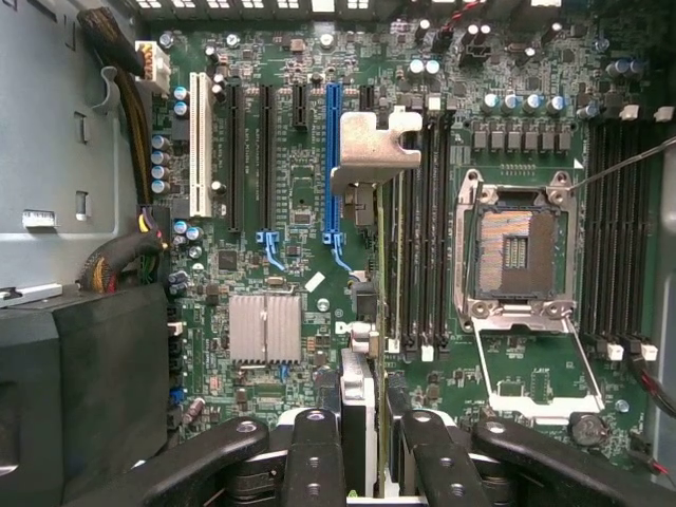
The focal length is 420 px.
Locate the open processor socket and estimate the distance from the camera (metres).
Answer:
(517, 255), 0.261 metres

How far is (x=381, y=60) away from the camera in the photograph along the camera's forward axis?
0.26 m

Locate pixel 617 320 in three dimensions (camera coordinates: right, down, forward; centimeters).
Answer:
(17.6, 3.9, 25.9)

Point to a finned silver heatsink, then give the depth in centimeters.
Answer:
(265,327), 26.2 centimeters

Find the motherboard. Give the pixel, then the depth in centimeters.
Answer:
(305, 255), 26.4 centimeters

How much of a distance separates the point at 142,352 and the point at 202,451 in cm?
14.5

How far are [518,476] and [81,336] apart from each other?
16.2cm

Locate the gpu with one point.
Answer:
(372, 158)

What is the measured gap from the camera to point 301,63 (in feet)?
0.85

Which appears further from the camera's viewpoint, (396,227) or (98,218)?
(396,227)

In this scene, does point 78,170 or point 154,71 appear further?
point 154,71

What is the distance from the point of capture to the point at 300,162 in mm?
261

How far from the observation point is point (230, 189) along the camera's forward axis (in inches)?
10.25

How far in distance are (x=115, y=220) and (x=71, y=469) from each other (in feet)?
0.43

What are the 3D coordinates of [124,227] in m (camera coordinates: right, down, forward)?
(-0.126, -0.019, 0.245)

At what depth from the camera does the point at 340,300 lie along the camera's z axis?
26.6cm

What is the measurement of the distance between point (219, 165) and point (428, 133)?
0.13 m

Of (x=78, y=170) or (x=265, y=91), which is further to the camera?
(x=265, y=91)

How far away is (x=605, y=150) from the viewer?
25.7 cm

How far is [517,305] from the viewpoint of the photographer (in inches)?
10.26

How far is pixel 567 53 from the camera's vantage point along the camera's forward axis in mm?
255
